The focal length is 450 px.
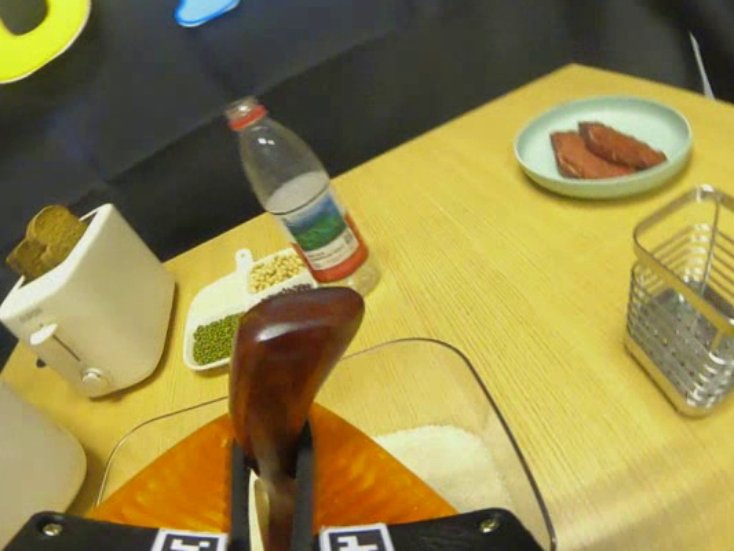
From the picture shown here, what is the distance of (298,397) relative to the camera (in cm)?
9.9

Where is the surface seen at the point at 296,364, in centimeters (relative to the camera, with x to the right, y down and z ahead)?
(-1.4, 2.2, 9.2)

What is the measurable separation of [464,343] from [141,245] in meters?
0.419

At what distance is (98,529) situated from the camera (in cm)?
6.1

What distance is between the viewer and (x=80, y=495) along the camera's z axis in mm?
311

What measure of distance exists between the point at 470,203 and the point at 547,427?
12.55 inches

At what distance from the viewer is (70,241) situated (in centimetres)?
42.0

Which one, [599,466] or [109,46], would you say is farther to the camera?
[109,46]

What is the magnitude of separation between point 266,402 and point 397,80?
0.732 metres

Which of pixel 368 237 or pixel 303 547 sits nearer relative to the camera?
pixel 303 547

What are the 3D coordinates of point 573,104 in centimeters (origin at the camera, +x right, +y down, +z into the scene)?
(28.8, -23.9, 50.8)

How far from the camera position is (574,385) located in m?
0.274

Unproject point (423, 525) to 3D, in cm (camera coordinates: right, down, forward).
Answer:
(1.4, 5.7, 7.6)

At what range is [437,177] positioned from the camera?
1.910 feet

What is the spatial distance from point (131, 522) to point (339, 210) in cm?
33.7

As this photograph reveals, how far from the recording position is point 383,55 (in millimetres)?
674

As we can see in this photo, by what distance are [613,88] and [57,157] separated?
0.947m

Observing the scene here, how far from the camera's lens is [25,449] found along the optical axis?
0.832 feet

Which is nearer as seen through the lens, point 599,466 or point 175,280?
point 599,466

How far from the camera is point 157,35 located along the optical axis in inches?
22.47

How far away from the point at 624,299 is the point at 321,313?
12.03 inches

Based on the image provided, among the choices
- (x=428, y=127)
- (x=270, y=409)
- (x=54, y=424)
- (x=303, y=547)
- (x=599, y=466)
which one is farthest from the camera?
(x=428, y=127)

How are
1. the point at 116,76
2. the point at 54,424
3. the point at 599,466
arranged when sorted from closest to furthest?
1. the point at 599,466
2. the point at 54,424
3. the point at 116,76
